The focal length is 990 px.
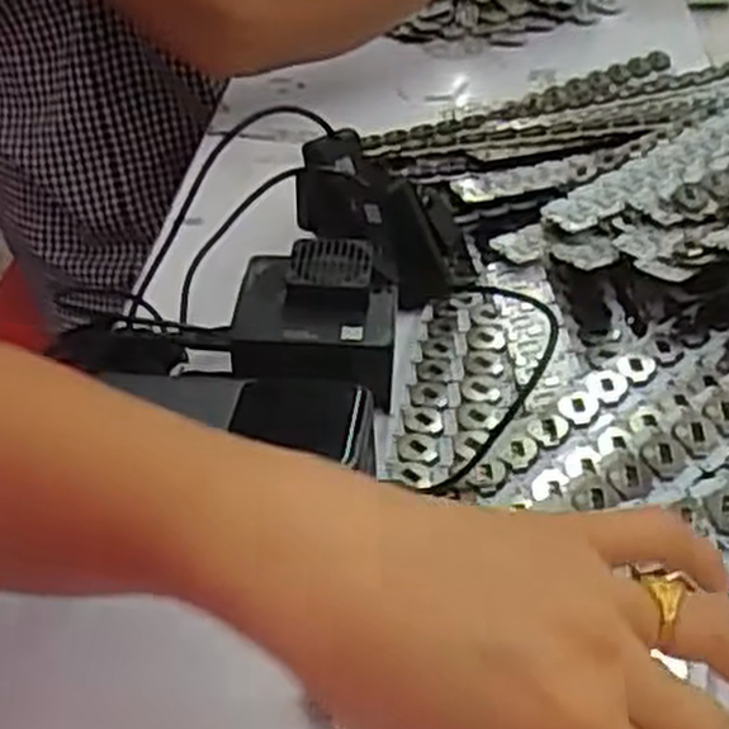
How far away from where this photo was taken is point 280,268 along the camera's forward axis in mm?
495

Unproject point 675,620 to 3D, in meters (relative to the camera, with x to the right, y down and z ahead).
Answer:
(0.087, 0.072, 0.274)

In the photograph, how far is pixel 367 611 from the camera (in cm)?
25.9

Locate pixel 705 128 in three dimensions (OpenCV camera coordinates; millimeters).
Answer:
(186, -127, 555)

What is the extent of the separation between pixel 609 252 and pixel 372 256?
0.121 metres

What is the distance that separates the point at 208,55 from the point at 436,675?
0.565m

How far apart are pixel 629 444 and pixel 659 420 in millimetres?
19

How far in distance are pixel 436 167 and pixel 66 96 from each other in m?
0.370

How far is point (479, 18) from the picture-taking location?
0.848 m

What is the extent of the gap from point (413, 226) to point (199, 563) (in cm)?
29.8

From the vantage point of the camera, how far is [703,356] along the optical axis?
0.449 meters

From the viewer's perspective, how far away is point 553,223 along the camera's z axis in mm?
529

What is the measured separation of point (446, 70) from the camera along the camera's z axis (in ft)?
2.609

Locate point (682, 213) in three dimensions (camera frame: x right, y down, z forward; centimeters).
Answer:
(15.8, -7.4, 50.1)

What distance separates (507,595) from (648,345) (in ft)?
0.782

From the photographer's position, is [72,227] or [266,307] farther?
[72,227]

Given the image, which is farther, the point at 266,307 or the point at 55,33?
the point at 55,33

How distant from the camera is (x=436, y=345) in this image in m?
0.503

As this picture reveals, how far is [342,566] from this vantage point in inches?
10.32

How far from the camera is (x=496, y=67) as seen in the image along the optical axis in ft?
2.620
